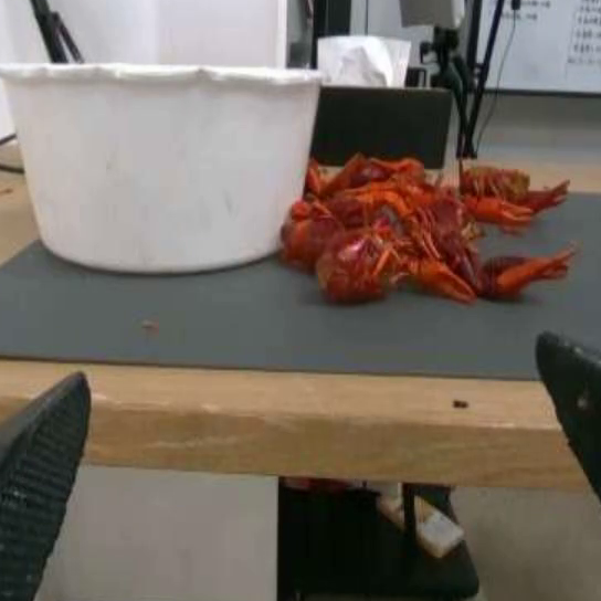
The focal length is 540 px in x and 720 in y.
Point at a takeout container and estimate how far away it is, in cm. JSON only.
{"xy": [167, 168], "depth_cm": 30.7}
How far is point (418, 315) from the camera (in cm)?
28.8
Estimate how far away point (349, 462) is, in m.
0.21
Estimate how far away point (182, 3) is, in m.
0.77
